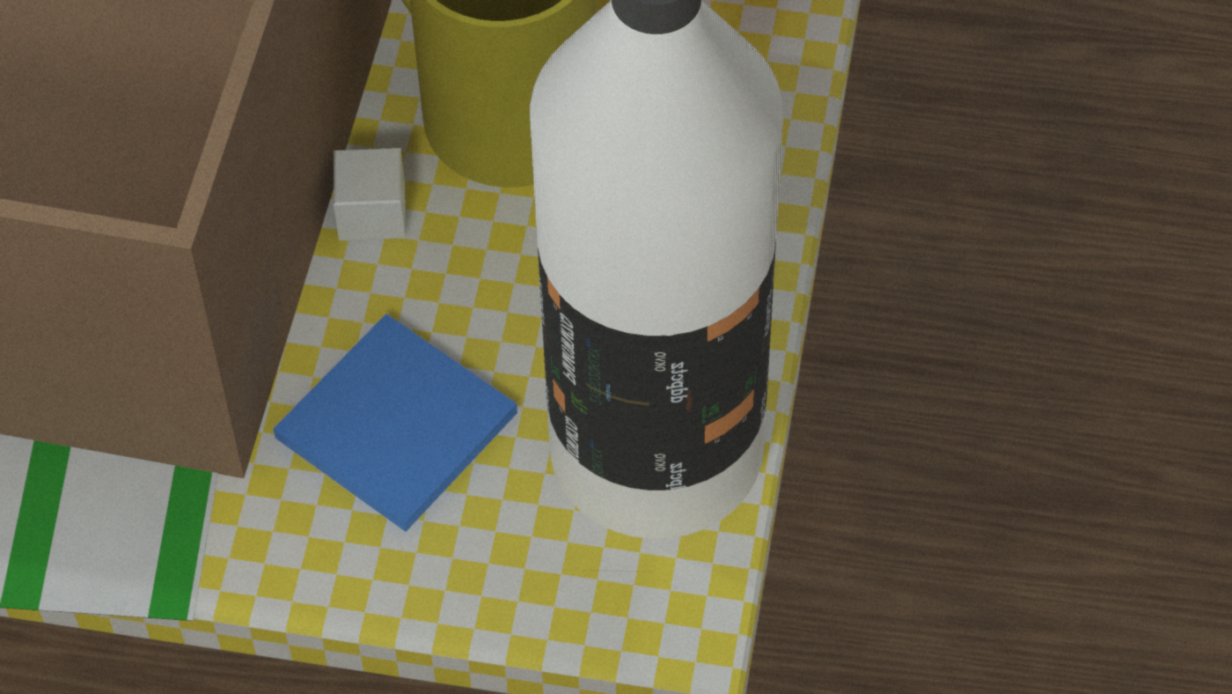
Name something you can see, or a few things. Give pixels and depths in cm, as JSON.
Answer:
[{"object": "cube", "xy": [369, 194], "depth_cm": 131.2}]

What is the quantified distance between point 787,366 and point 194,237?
284 mm

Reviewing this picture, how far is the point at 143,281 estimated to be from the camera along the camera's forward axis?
115.5 cm

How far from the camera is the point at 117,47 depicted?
4.546 feet

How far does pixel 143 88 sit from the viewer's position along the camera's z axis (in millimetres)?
1374

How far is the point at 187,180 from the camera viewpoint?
4.422 ft

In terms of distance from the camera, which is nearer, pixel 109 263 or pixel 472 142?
pixel 109 263

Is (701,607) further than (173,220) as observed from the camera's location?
No

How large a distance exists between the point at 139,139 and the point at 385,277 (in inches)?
5.16

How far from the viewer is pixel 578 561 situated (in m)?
1.251

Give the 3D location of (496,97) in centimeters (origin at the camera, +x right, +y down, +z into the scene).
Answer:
(-4.9, -10.4, 129.2)

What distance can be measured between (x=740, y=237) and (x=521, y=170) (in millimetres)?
263

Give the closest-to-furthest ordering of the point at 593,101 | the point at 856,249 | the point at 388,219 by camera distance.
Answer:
the point at 593,101 < the point at 388,219 < the point at 856,249

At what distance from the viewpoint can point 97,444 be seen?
1.274 metres

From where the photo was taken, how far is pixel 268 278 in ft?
4.123

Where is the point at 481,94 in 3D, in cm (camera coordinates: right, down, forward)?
(-5.6, -10.5, 129.2)

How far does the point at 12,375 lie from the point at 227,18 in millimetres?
231

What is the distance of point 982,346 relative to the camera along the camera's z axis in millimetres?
2113
